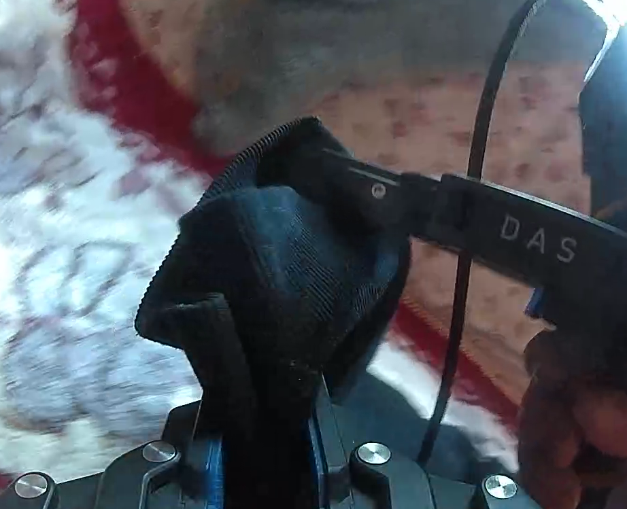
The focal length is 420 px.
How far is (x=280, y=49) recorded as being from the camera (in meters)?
0.447

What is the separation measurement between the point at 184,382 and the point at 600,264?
0.188m

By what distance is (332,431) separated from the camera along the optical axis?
0.286 ft

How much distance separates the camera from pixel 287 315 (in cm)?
9.1

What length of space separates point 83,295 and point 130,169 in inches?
6.31

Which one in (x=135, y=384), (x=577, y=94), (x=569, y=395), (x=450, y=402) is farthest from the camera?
(x=577, y=94)

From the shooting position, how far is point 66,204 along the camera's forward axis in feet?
0.773

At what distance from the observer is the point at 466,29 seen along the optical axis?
0.498 m

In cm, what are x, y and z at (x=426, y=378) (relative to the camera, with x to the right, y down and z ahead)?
(12.1, 12.8, 41.5)

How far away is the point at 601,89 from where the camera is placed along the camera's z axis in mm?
145

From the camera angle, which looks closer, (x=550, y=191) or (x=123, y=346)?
(x=123, y=346)

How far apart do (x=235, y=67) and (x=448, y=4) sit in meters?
0.311

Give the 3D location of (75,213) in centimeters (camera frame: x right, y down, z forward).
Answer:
(-15.1, -2.8, 23.6)

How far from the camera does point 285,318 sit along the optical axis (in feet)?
0.297

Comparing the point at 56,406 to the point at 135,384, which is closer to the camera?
the point at 56,406

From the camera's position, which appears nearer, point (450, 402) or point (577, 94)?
point (450, 402)

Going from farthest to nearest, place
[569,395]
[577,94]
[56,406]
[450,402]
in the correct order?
[577,94] → [450,402] → [56,406] → [569,395]

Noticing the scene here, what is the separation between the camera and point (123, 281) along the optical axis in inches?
8.82

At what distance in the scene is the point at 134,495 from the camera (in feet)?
0.202

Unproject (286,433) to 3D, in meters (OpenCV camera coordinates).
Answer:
(-0.006, 0.043, 0.093)

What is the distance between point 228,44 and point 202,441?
479 mm

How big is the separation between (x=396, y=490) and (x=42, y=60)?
1.366 ft

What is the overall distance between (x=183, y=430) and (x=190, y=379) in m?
0.122
